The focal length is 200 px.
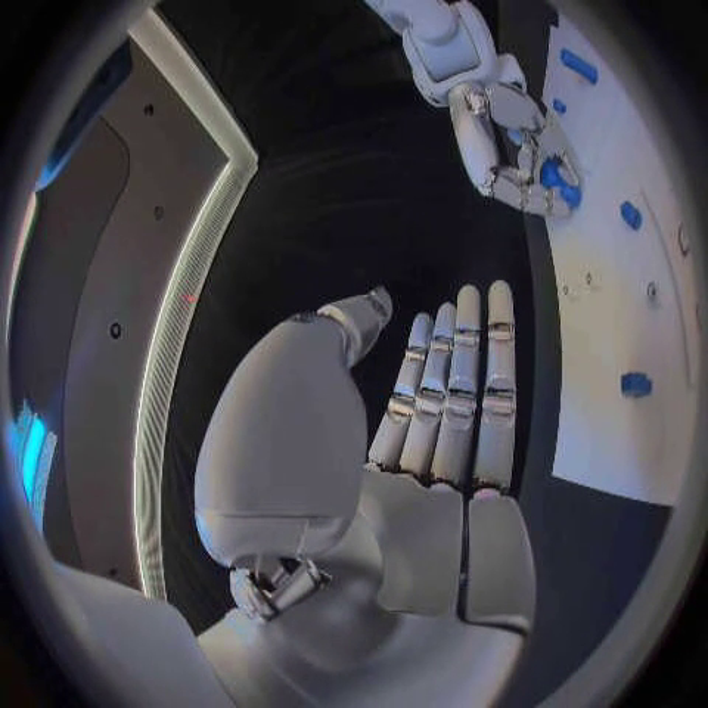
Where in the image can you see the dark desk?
[590,547]

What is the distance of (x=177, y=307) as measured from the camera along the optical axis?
3.111ft

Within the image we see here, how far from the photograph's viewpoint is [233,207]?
1124 millimetres

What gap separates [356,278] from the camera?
575mm

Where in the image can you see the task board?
(620,370)

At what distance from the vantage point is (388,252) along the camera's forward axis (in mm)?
556

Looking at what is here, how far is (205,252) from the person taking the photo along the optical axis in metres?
1.033

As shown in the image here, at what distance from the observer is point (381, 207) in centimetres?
58.9

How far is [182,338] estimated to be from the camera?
993mm
